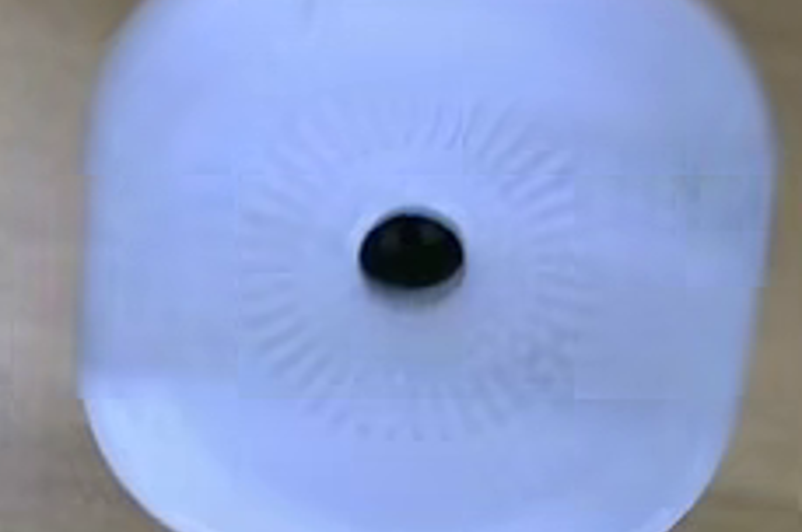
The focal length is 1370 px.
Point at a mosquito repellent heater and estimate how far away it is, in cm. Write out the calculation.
Pixel: (418, 292)
Edges: (119, 35), (756, 74)
Size in pixels = sqrt((756 - 119)^2 + (74 - 35)^2) = 638 px
Physical size: about 4.7 cm
Depth = focal length * physical size / size in pixels = 1370 * 4.7 / 638 = 10.1 cm
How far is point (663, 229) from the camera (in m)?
0.10
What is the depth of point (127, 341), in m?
0.10
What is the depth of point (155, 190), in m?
0.10
